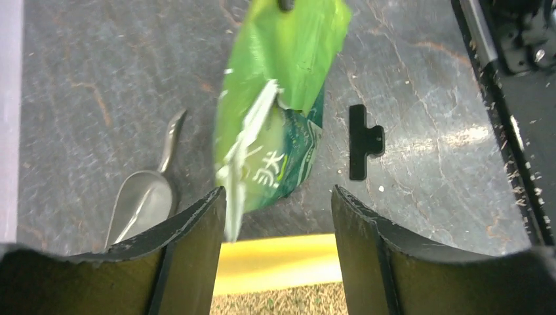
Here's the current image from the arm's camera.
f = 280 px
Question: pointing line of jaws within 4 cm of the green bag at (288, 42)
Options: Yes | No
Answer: Yes

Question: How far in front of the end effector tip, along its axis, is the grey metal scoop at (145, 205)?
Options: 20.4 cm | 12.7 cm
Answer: 12.7 cm

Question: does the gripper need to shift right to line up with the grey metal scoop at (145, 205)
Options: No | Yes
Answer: No

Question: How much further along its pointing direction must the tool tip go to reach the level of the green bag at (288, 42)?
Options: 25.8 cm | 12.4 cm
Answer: 12.4 cm

